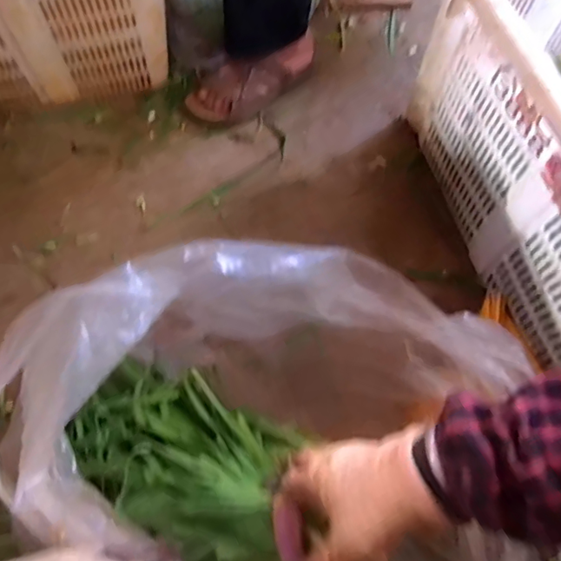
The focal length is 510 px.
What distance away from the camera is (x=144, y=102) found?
860 millimetres

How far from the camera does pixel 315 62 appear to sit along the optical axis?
2.979ft

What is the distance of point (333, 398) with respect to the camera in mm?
700

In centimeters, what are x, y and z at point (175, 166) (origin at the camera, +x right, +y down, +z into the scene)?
(-17.6, -19.2, 81.2)

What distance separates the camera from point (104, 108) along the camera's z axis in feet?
2.782

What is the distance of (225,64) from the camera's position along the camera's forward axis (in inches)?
32.51

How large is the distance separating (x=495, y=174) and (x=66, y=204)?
2.056 feet

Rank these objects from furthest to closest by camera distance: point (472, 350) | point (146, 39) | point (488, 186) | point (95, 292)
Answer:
point (146, 39)
point (488, 186)
point (472, 350)
point (95, 292)

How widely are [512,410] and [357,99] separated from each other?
66.1 centimetres

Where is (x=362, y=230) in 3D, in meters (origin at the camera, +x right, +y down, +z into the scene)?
(0.124, -0.084, 0.809)

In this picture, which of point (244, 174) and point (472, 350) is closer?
point (472, 350)

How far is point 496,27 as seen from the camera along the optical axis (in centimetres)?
51.4

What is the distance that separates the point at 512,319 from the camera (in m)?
0.716

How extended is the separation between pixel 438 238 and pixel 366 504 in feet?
1.674

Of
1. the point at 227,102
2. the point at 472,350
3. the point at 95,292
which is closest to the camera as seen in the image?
the point at 95,292

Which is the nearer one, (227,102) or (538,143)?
(538,143)

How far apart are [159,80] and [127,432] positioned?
0.598 metres

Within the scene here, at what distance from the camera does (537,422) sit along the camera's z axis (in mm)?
371

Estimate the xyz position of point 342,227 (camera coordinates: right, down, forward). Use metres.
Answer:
(0.093, -0.089, 0.804)

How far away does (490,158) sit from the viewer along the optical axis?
640 mm

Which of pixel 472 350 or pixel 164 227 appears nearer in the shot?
pixel 472 350

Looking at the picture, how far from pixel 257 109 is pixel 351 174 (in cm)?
20.1

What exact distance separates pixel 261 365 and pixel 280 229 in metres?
0.207
